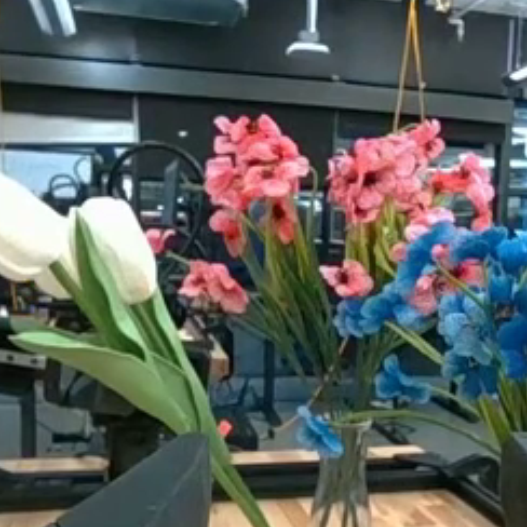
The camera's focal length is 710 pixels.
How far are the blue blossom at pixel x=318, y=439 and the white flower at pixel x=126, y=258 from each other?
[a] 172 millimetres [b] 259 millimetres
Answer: [b] 259 millimetres
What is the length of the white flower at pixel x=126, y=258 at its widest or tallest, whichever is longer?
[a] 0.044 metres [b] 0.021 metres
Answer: [a] 0.044 metres
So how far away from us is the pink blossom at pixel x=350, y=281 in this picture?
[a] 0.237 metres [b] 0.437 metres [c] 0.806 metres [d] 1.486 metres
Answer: [b] 0.437 metres
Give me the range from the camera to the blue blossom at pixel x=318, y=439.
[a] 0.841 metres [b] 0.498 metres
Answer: [b] 0.498 metres
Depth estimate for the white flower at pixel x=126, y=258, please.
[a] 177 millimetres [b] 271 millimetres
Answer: [b] 271 millimetres
